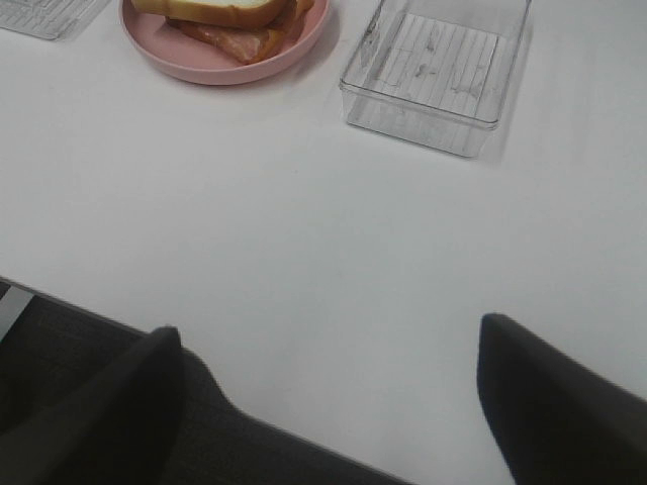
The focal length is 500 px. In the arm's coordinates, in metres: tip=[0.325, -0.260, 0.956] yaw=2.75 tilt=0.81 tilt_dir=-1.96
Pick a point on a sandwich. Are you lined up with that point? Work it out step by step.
Sandwich: pixel (227, 15)
Going straight down, the gripper lands at: (316, 426)
Offset right in the image: about -0.079 m
Offset up in the image: about 0.347 m
Image right, in the arm's axes = (cos(yaw), sin(yaw)) = (cos(2.75), sin(2.75)) = (-0.924, 0.382)
Image up, in the arm's axes = (-sin(yaw), cos(yaw)) = (-0.382, -0.924)
Move = offset right * image right + offset up * image up = -0.079 * (-0.924, 0.382) + 0.347 * (-0.382, -0.924) = (-0.060, -0.351) m
Goal = tip + move = (0.325, -0.260) + (-0.060, -0.351) = (0.265, -0.611) m
Length of the move = sqrt((-0.060)^2 + (-0.351)^2) = 0.356 m
Lined up (within 0.02 m)? 0.356 >= 0.02, so no
